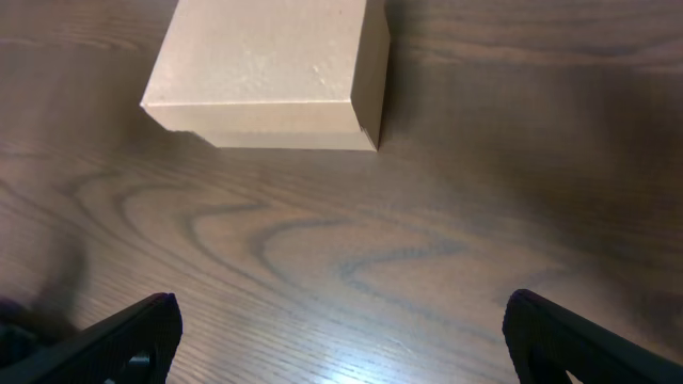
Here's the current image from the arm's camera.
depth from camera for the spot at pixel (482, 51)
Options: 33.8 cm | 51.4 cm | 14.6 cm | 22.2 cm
33.8 cm
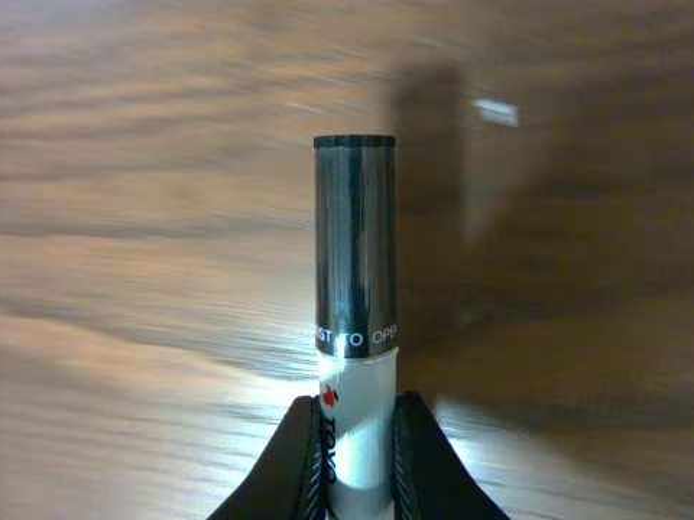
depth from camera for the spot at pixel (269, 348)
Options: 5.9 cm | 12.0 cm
12.0 cm
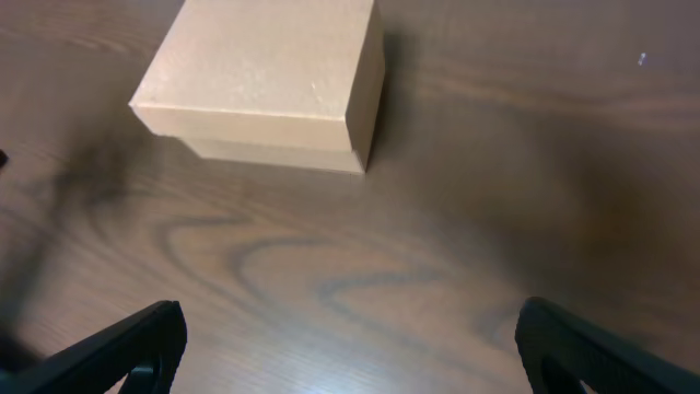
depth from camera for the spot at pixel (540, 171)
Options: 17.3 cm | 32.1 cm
32.1 cm
